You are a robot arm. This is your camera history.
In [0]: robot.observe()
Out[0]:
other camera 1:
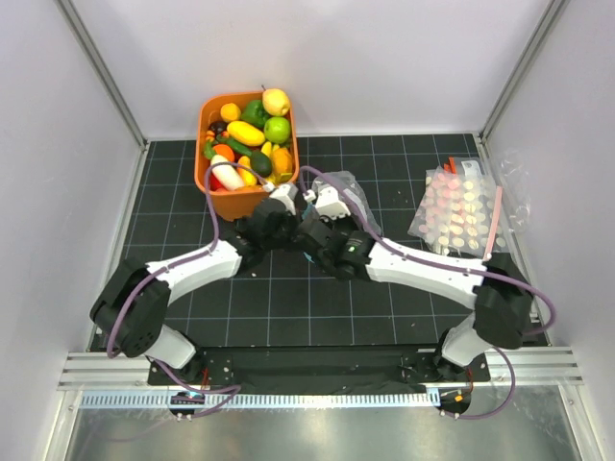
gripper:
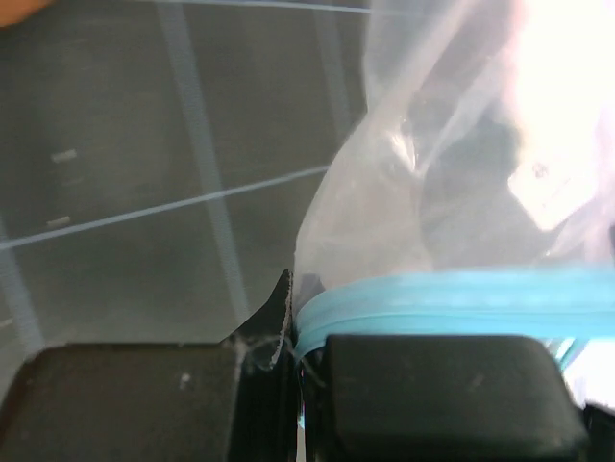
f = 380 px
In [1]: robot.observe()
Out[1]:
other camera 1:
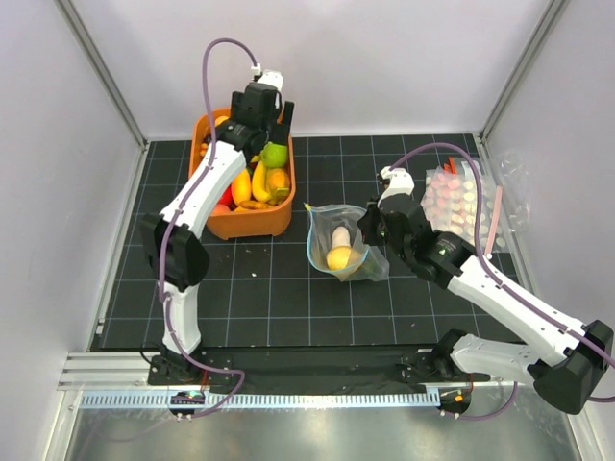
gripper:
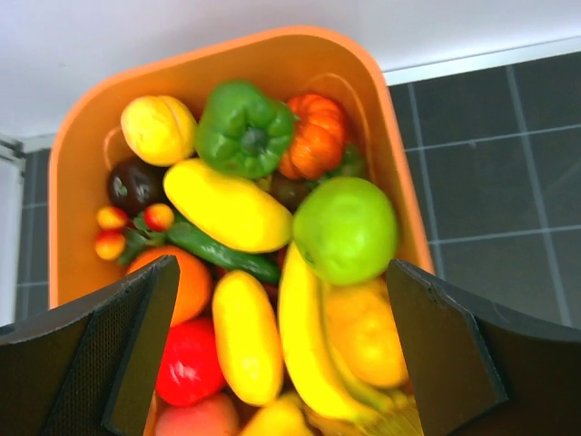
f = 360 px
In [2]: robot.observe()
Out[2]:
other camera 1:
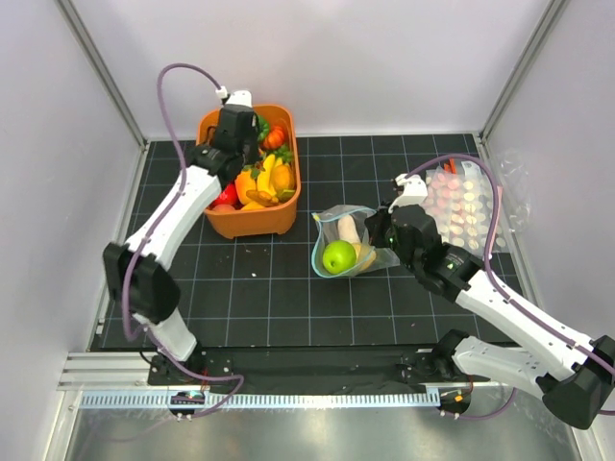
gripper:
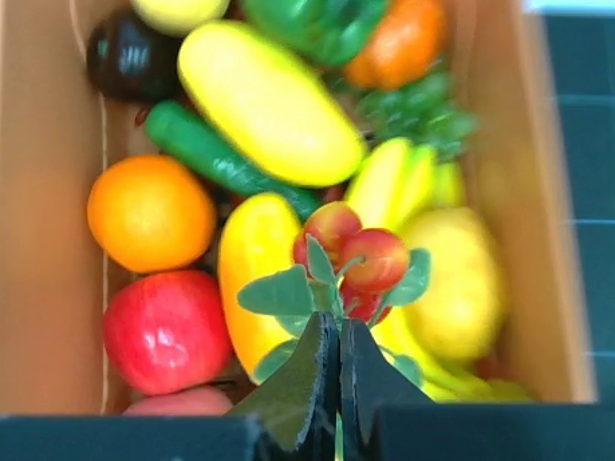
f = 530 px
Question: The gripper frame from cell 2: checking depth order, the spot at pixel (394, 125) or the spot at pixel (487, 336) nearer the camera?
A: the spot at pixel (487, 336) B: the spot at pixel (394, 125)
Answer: A

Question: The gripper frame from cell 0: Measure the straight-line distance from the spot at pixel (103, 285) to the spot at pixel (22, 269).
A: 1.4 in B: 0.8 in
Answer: A

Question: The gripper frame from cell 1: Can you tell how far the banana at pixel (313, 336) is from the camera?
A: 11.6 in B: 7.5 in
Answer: A

